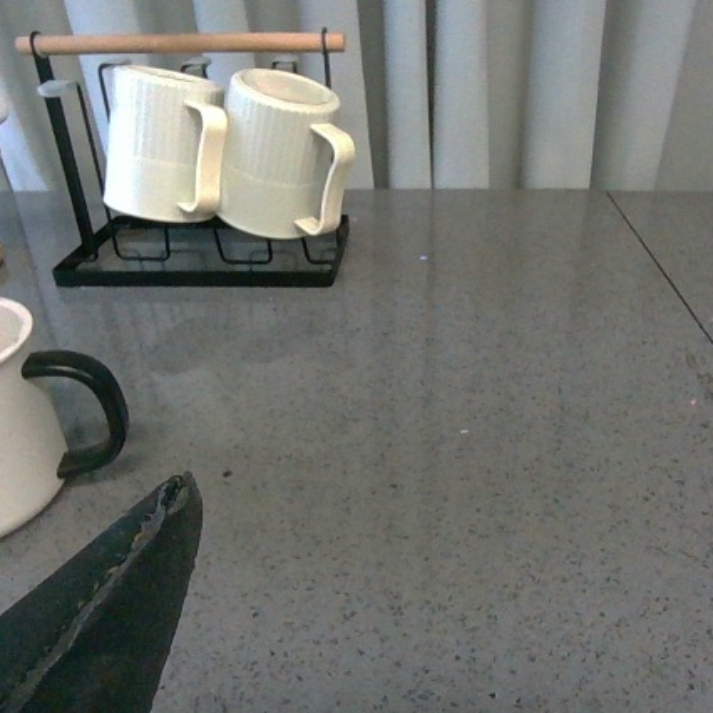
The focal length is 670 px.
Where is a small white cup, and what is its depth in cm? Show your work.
Position in the image: (166, 121)
Edge pixels: (160, 220), (171, 73)
Size in pixels = √((171 - 160)² + (220 - 73)²) = 147 px
Physical size ≈ 10.1 cm
Distance = focal length · physical size / size in pixels = 670 · 10.1 / 147 = 46.0 cm
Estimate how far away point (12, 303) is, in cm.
31.5
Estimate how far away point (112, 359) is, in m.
0.441
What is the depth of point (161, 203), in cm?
47.8
